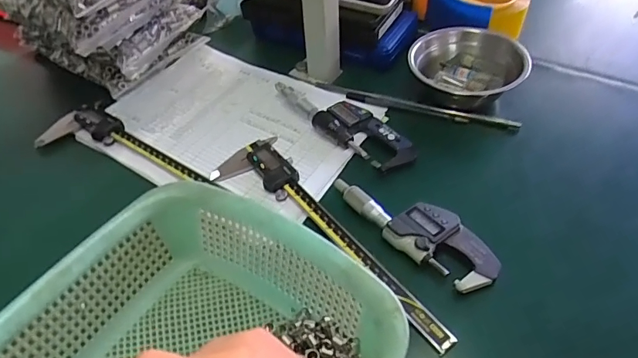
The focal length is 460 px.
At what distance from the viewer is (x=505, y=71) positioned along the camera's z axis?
1.674 feet

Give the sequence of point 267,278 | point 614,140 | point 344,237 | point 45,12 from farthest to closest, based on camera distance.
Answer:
point 45,12, point 614,140, point 344,237, point 267,278

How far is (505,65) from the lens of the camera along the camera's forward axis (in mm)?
506

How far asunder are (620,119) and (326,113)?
0.305 m

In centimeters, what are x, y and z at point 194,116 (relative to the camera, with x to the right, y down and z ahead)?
(-14.6, -7.4, 53.8)

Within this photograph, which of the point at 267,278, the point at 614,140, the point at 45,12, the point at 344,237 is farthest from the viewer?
the point at 45,12

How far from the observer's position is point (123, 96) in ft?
1.848

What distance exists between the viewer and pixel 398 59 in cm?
55.2

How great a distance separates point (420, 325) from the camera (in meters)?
0.357

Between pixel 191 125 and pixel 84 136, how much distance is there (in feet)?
0.405

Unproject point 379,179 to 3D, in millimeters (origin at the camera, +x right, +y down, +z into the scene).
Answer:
(61, 0, 465)

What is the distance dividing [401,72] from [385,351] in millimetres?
363

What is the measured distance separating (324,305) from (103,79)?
417mm

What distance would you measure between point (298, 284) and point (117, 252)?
13.5 centimetres

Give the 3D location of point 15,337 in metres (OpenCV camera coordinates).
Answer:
(-0.191, 0.100, 0.291)

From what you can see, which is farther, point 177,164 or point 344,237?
point 177,164

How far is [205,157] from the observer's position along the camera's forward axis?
49.1cm

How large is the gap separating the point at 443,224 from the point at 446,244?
0.017 meters

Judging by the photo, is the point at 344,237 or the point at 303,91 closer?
the point at 344,237

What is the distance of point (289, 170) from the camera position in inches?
18.15

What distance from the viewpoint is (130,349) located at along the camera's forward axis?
35.3 cm

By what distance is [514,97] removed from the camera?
0.519 m

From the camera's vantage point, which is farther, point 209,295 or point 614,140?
point 614,140
